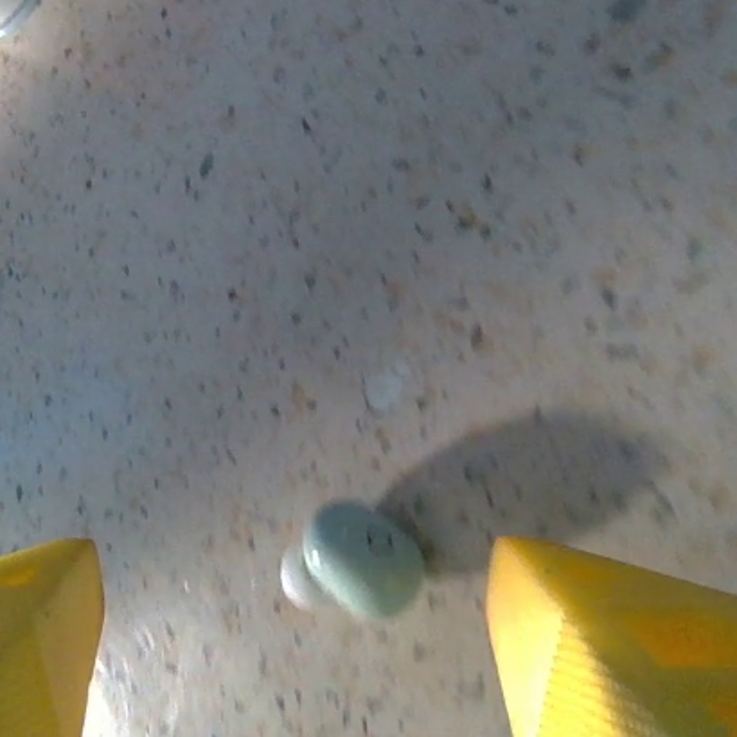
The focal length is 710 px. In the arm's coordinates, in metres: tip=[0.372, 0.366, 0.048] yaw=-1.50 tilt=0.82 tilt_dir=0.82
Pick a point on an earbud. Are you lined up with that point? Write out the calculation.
Earbud: pixel (365, 558)
Where the gripper would land if it went straight down: (383, 541)
Error right in the image ≈ -0.002 m
Error up in the image ≈ -0.002 m
Image right, in the arm's axes = (cos(yaw), sin(yaw)) = (cos(-1.50), sin(-1.50)) = (0.071, -0.997)
Image up, in the arm's axes = (-sin(yaw), cos(yaw)) = (0.997, 0.071)
Move = error right × image right + error up × image up = -0.002 × (0.071, -0.997) + (-0.002) × (0.997, 0.071) = (-0.002, 0.002) m
New position = tip + move = (0.372, 0.366) + (-0.002, 0.002) = (0.370, 0.368) m
Length of the move = √((-0.002)² + 0.002²) = 0.003 m
Lined up (within 0.02 m)? 0.003 < 0.02, so yes
